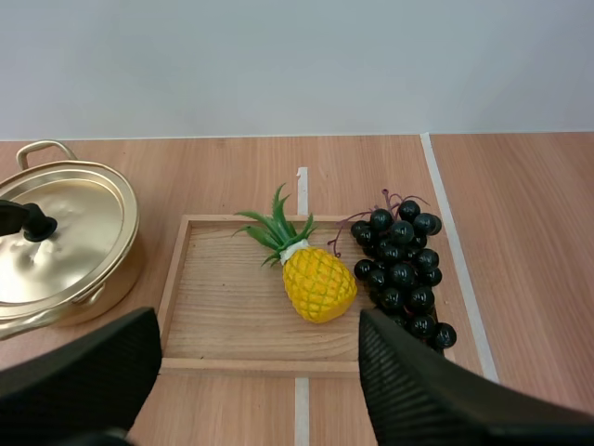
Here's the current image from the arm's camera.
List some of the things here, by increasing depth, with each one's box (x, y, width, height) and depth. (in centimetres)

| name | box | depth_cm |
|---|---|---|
| yellow toy pineapple | [238, 186, 119, 137] | 29.3 |
| gold metal pot | [0, 140, 143, 199] | 30.1 |
| black grape bunch | [328, 190, 129, 162] | 30.5 |
| wooden tray | [159, 216, 214, 161] | 34.5 |

